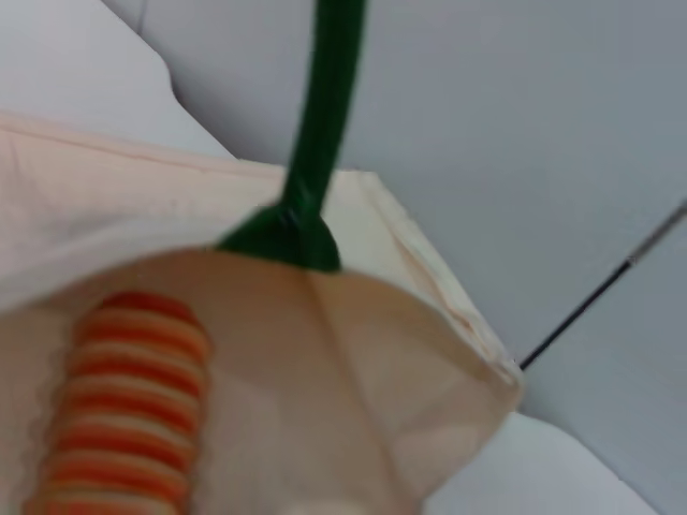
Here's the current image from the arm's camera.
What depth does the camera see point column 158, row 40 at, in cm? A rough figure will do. 54 cm
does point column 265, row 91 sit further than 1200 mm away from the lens no
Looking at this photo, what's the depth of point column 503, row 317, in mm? 417 mm
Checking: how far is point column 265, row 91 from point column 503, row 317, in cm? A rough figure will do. 24 cm
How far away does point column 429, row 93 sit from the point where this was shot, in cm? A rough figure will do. 39 cm
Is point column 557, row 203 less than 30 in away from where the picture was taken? yes
